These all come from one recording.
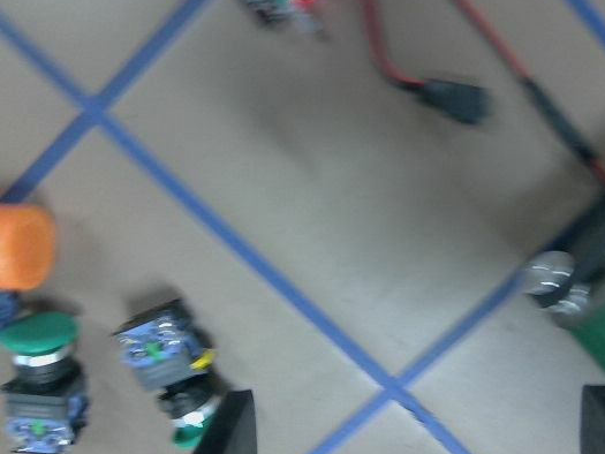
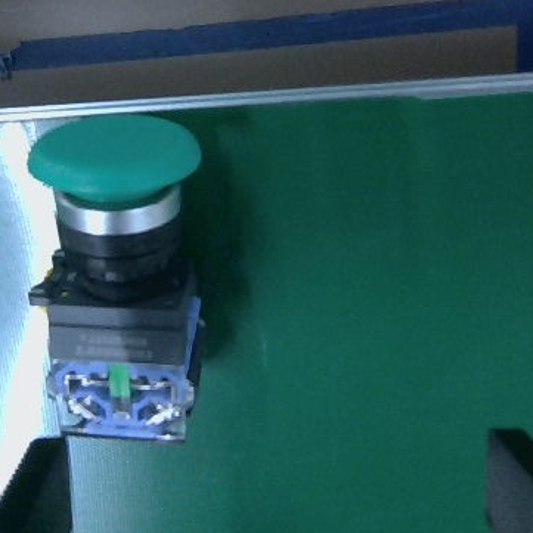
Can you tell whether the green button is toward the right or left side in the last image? Left
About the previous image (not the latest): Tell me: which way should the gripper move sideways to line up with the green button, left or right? Left
